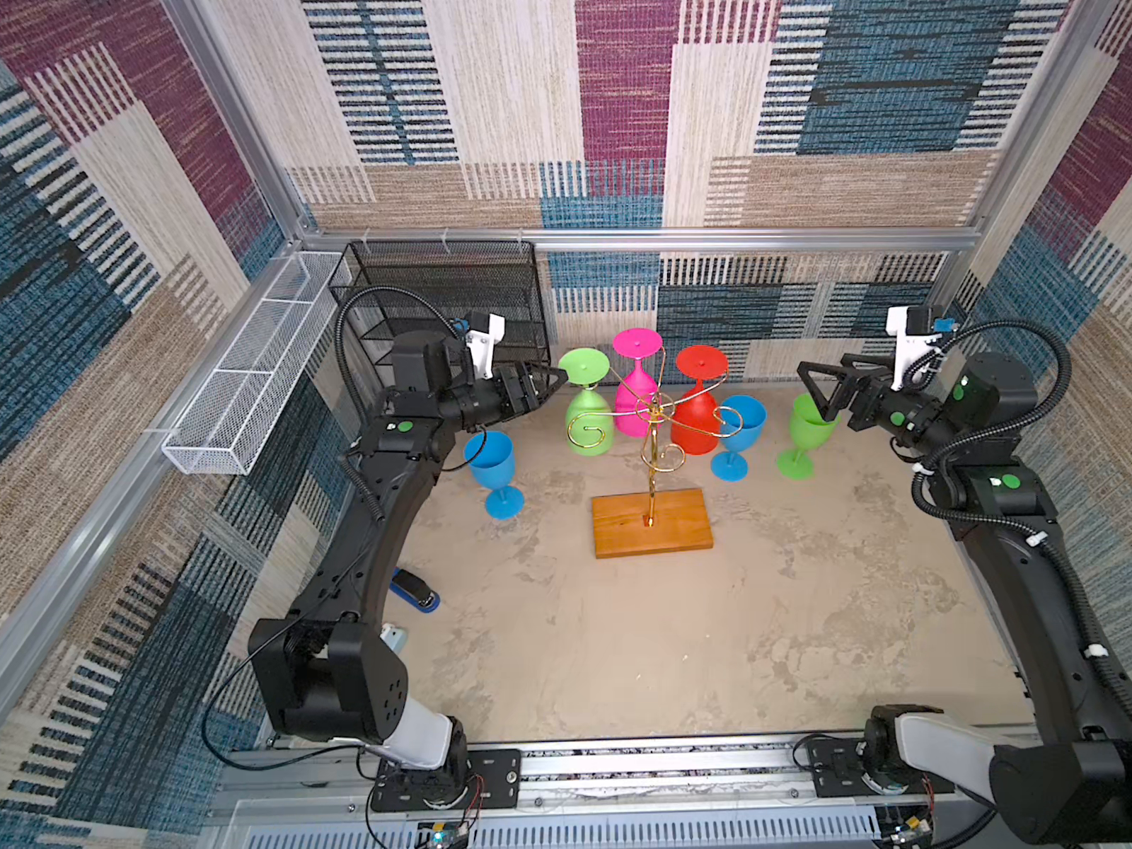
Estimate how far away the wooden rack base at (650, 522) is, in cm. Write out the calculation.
Real span ≈ 22.0 cm
Edge pixels: (591, 528), (709, 516)
Span in pixels = √((709 - 591)² + (528 - 516)²) = 119 px
Focal length ≈ 540 px
Distance = focal length · real span / span in pixels = 540 · 22.0 / 119 = 99.8 cm
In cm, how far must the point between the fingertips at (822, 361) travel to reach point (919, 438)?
15.2
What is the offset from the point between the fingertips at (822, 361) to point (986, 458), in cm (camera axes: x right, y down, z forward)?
10.6, 11.8, -15.1
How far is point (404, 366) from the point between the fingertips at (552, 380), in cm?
22.6
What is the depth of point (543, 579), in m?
0.941
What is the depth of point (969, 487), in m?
0.508
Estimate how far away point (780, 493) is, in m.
1.050
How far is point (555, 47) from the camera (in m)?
0.738
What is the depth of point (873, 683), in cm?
83.0
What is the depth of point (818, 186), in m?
0.909
